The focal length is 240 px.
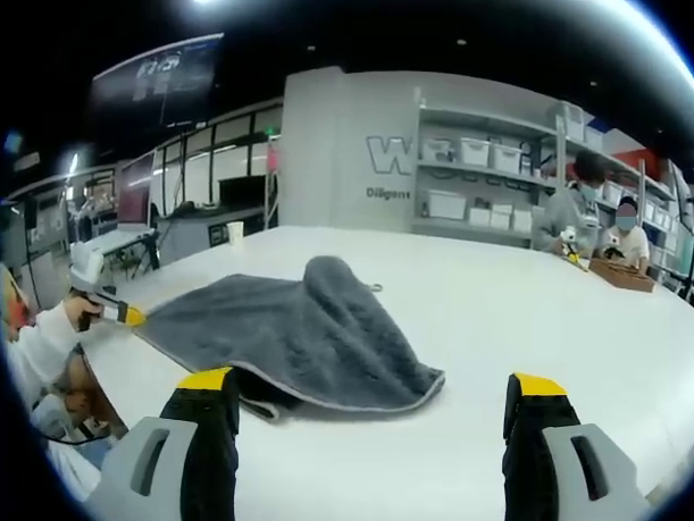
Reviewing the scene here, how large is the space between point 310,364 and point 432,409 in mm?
145

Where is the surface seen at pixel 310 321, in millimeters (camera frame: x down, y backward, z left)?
(89, -340, 53)

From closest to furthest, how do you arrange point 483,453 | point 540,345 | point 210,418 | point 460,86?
point 210,418 → point 483,453 → point 540,345 → point 460,86

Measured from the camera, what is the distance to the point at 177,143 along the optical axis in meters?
3.810

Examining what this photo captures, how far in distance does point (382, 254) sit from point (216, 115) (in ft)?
14.208

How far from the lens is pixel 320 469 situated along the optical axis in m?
0.148

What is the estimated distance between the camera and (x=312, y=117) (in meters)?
2.541

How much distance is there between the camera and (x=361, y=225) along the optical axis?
288.9 cm

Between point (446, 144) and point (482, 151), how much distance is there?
1.194ft

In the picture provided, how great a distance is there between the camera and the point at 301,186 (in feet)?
9.201

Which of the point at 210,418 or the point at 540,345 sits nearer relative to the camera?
the point at 210,418

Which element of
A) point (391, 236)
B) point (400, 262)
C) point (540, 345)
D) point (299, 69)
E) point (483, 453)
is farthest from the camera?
point (299, 69)

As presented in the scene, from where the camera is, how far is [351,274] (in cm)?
47.7

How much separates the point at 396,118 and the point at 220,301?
279.1 centimetres

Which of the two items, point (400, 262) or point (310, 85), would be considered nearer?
point (400, 262)

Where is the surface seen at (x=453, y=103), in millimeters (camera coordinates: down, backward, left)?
(-1855, -2172, -1203)

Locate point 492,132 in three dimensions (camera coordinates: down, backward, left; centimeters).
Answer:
(-150.1, -210.3, -163.1)

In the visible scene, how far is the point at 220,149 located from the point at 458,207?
13.018 ft

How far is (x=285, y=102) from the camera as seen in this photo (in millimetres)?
2538

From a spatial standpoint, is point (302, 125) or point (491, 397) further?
point (302, 125)

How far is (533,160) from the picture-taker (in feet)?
6.691

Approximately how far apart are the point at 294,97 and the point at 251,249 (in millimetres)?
2650

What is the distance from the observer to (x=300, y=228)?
1.245 meters
